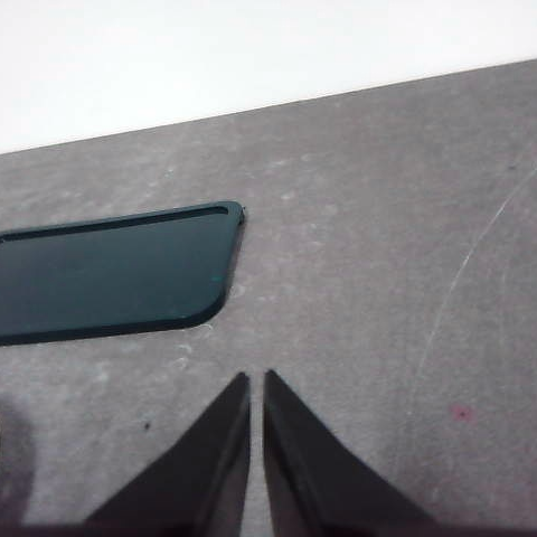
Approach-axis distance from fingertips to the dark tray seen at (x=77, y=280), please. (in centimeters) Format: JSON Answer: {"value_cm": 26.9}
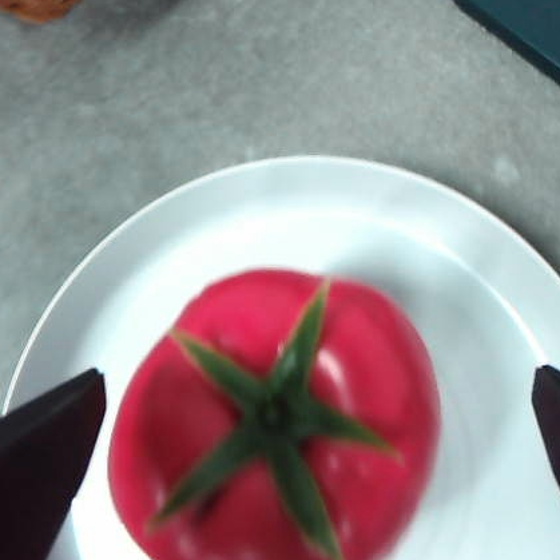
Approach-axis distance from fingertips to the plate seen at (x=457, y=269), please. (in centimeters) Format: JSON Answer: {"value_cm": 6.7}
